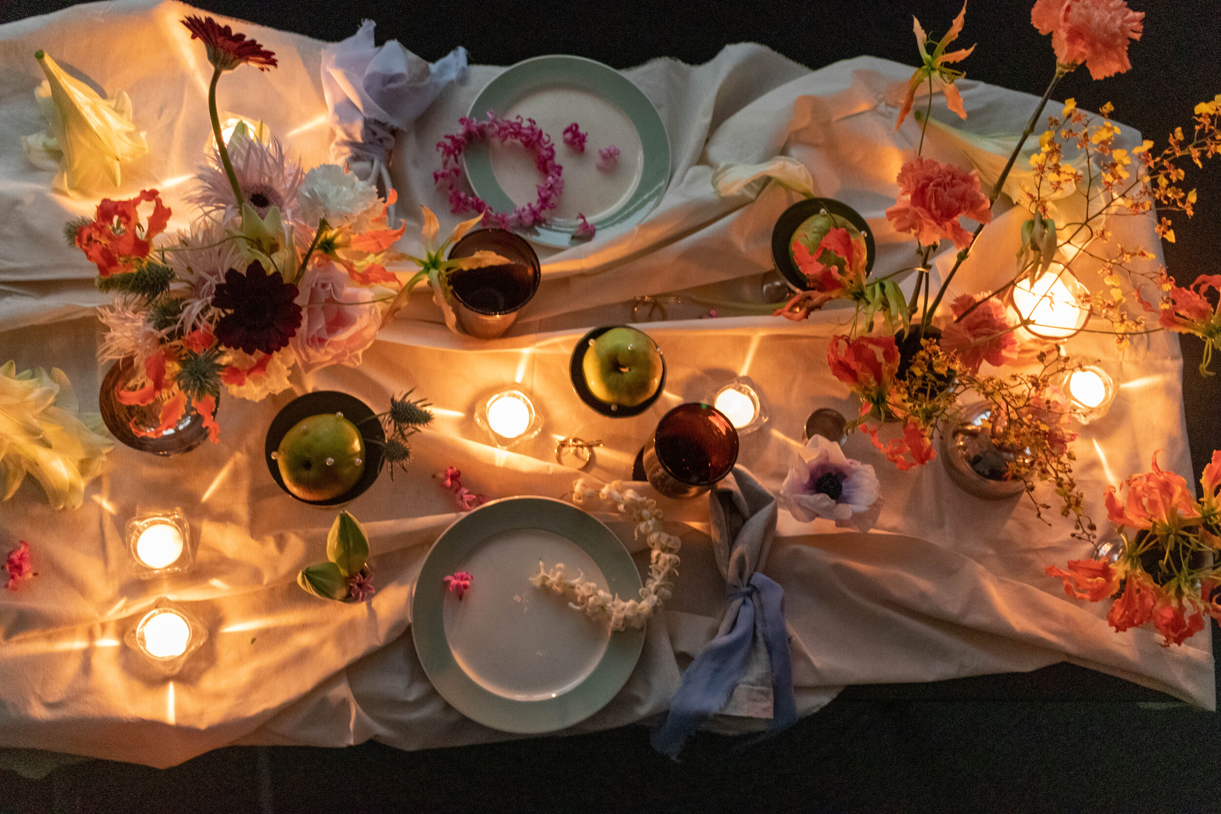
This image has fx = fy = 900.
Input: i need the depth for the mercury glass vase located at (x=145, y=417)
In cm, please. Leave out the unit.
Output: 81
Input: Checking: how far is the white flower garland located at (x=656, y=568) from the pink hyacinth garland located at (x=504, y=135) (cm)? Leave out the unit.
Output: 47
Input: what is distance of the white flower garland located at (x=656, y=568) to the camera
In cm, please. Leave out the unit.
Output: 83
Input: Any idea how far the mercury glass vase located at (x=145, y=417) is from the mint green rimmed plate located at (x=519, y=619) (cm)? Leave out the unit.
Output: 38
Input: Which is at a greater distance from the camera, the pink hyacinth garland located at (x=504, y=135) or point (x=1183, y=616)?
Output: pink hyacinth garland located at (x=504, y=135)
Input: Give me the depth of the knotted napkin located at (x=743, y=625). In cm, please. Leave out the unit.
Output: 83
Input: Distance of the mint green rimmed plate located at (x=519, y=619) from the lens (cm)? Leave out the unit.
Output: 83
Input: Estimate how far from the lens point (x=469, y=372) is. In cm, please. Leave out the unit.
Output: 89
